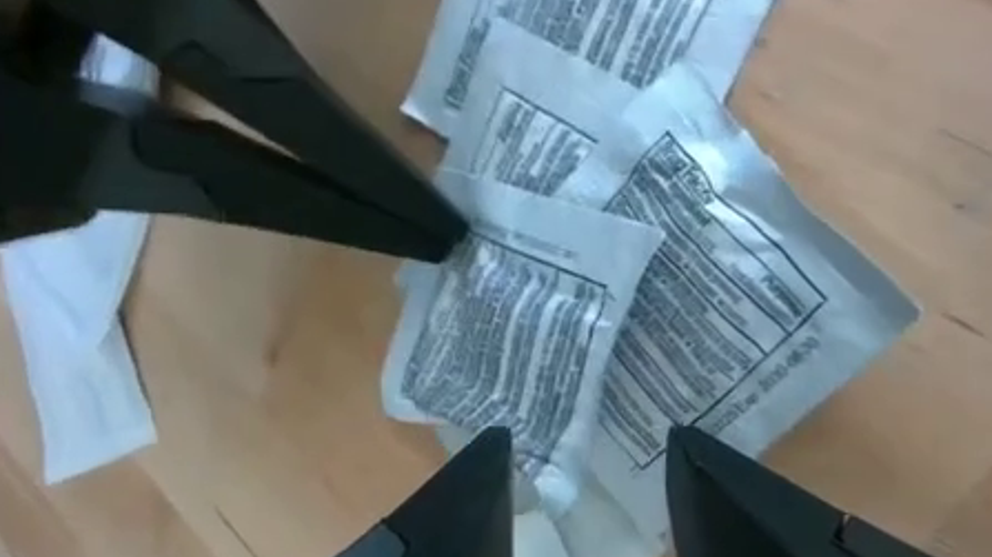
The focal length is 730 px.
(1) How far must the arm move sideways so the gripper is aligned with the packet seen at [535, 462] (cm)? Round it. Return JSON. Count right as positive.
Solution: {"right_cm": -1}
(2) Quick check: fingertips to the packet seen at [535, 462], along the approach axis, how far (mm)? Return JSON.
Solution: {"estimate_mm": 17}
